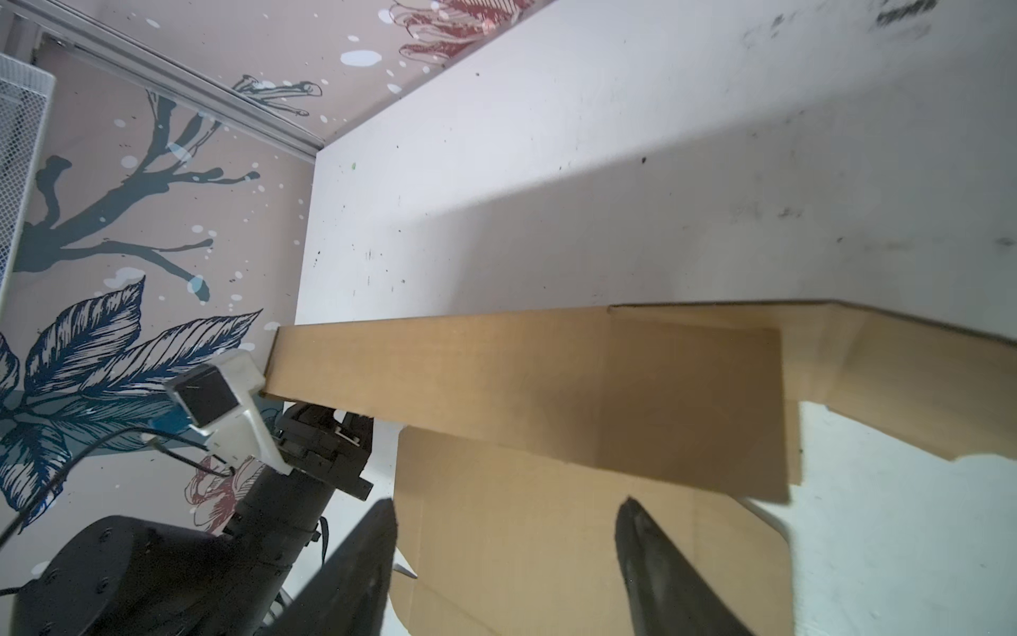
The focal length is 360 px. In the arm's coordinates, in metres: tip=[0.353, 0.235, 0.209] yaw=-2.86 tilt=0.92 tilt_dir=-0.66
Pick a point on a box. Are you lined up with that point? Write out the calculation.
Box: at (580, 407)
Spot straight below the gripper: (677, 447)
Error right in the picture: about 0.009 m (measured parallel to the ground, though from here the point appears left of the landing spot)
Error up in the picture: about 0.027 m
Picture right, in the arm's axes = (cos(yaw), sin(yaw)) = (cos(-2.86), sin(-2.86)) = (-0.961, -0.278)
Picture up, in the arm's axes = (-sin(yaw), cos(yaw)) = (0.278, -0.961)
Move = error right * picture right + error up * picture up = 0.009 * (-0.961, -0.278) + 0.027 * (0.278, -0.961) = (-0.001, -0.028) m
Target = tip + move = (0.353, 0.235) + (-0.001, -0.028) = (0.352, 0.207) m
Distance to move = sqrt((-0.001)^2 + (-0.028)^2) = 0.028 m
Lined up (within 0.02 m)? 0.028 >= 0.02, so no
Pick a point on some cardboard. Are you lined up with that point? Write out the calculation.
Cardboard: at (506, 518)
Spot straight below the gripper: (677, 447)
Error right in the picture: about -0.150 m
Error up in the picture: about -0.066 m
Picture right, in the arm's axes = (cos(yaw), sin(yaw)) = (cos(-2.86), sin(-2.86)) = (-0.961, -0.278)
Picture up, in the arm's axes = (-sin(yaw), cos(yaw)) = (0.278, -0.961)
Move = error right * picture right + error up * picture up = -0.150 * (-0.961, -0.278) + (-0.066) * (0.278, -0.961) = (0.126, 0.105) m
Target = tip + move = (0.353, 0.235) + (0.126, 0.105) = (0.479, 0.340) m
Distance to move = sqrt(0.126^2 + 0.105^2) = 0.164 m
Lined up (within 0.02 m)? 0.164 >= 0.02, so no
